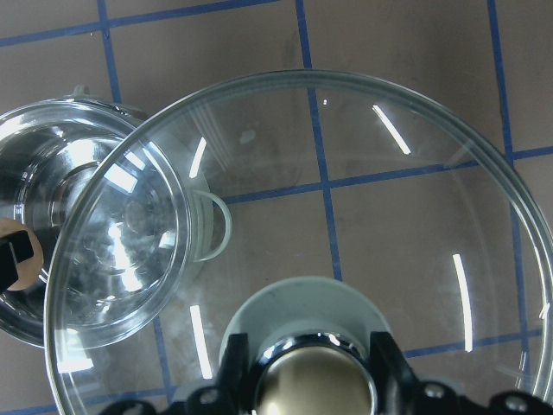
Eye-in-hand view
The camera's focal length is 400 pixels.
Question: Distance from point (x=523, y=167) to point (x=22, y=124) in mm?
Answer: 566 mm

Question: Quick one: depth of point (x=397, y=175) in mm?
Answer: 506 mm

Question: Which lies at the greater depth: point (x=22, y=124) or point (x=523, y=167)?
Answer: point (x=523, y=167)

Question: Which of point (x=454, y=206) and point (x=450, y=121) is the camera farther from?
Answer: point (x=454, y=206)

